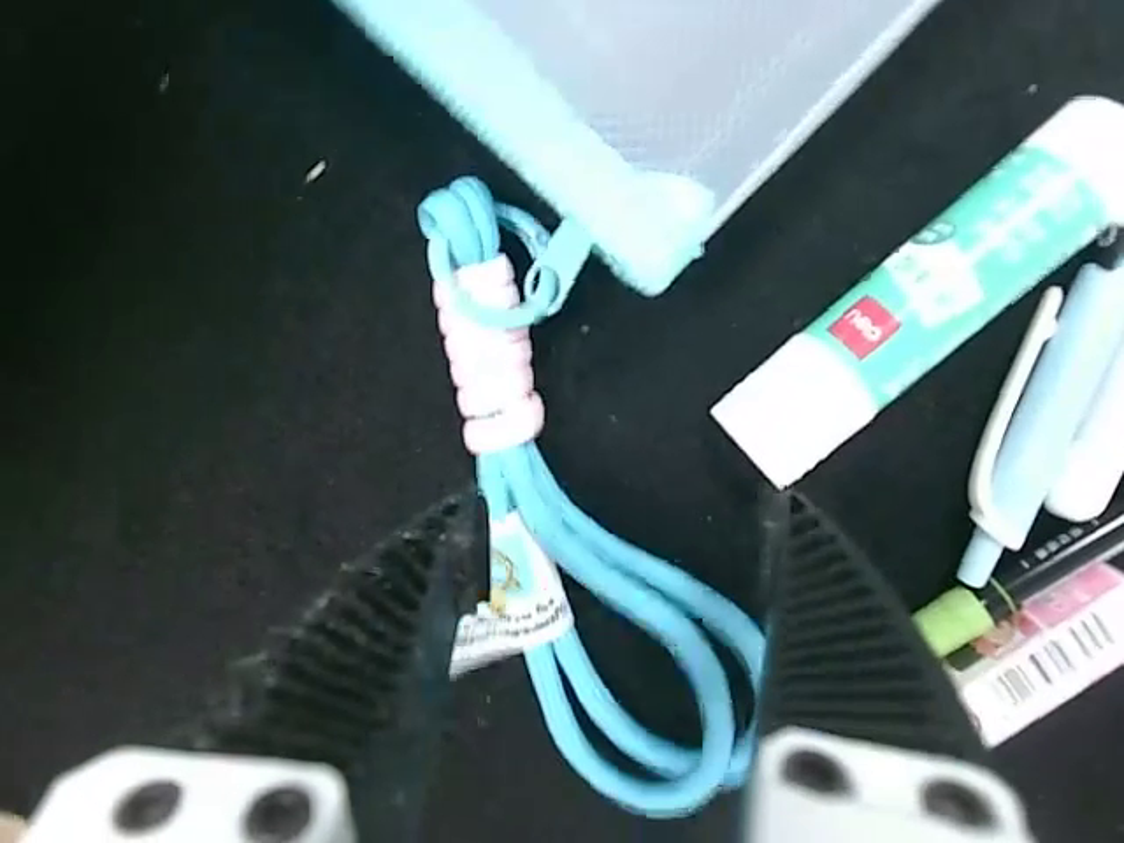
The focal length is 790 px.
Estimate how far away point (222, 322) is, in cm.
14.7
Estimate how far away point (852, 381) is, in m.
0.142
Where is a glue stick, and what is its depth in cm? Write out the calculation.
Pixel: (1051, 194)
Edges: (904, 244), (977, 331)
Size in the image = √((977 - 904)² + (331 - 244)²) = 114 px
Real size ≈ 2.0 cm
Depth = focal length · real size / size in the image = 790 · 2.0 / 114 = 13.9 cm
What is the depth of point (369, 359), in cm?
15.1
